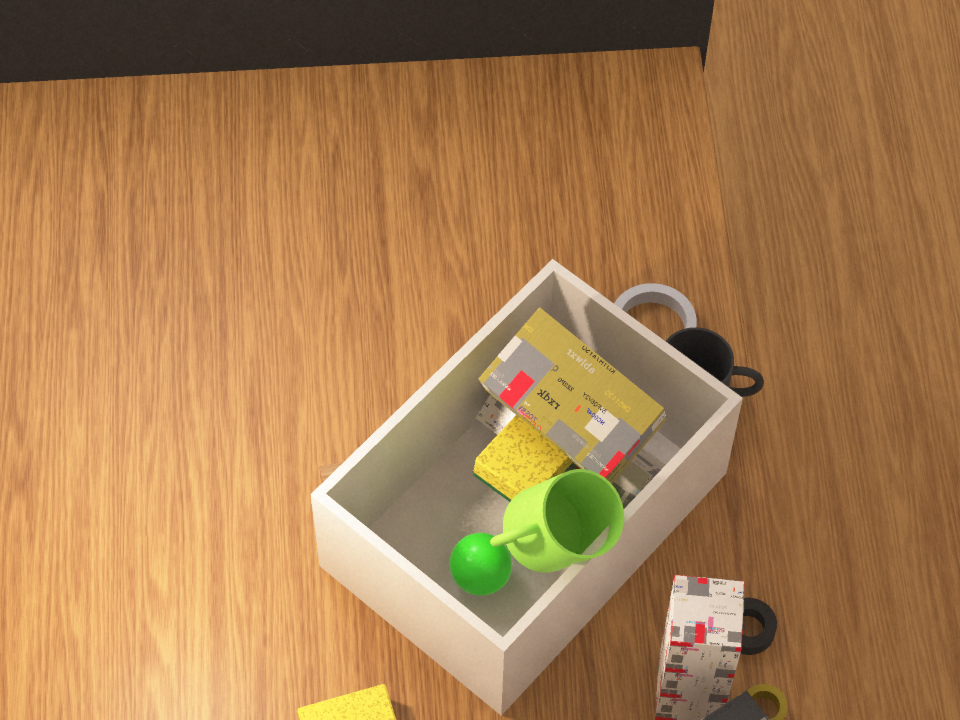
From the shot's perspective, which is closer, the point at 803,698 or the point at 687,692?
the point at 687,692

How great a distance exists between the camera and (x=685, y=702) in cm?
233.5

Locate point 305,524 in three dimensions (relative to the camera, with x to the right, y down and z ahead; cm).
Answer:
(-19.0, 17.9, 249.7)

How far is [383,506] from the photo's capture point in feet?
8.158

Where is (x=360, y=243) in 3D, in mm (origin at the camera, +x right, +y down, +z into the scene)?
(-140, -136, 2682)

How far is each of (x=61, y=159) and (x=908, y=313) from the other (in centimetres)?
151.3

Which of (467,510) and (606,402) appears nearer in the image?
(606,402)

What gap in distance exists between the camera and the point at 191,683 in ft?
7.884

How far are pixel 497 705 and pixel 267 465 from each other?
15.16 inches

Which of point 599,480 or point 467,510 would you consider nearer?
point 599,480

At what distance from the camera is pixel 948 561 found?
344.3 centimetres

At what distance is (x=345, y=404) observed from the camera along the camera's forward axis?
8.442 feet

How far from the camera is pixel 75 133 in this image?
108.60 inches

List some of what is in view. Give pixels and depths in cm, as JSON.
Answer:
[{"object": "box", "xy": [573, 397], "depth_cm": 235.9}, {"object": "mug", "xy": [561, 520], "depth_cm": 236.5}]

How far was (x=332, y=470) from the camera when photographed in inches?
98.56

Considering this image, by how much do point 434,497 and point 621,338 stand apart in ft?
0.890

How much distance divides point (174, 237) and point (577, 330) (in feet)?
1.658

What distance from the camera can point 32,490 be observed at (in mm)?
2516
